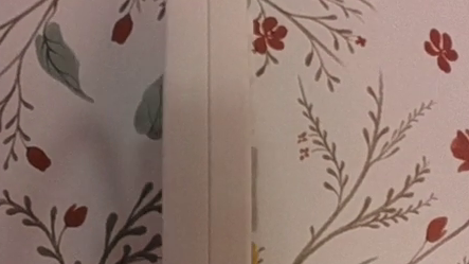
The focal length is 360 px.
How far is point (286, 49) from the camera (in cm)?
11.6
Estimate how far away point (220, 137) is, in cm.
7.6
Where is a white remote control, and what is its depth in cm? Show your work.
Location: (206, 139)
Edge pixels: (163, 164), (250, 164)
Size in the image = 250 − 163 = 87 px
Physical size ≈ 1.8 cm
Distance = focal length × physical size / size in the image = 360 × 1.8 / 87 = 7.4 cm
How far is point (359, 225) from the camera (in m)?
0.112
